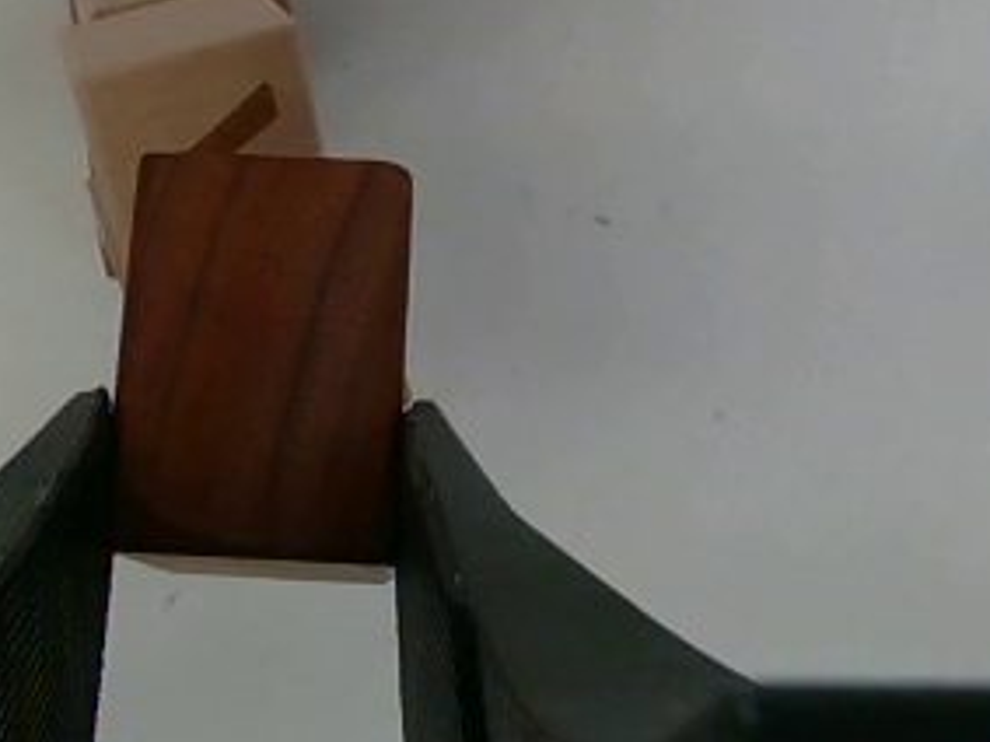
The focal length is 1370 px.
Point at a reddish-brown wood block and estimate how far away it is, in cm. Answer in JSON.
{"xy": [264, 327], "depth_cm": 14.5}
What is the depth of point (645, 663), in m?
0.08
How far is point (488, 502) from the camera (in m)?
0.11
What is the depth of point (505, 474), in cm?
34.3
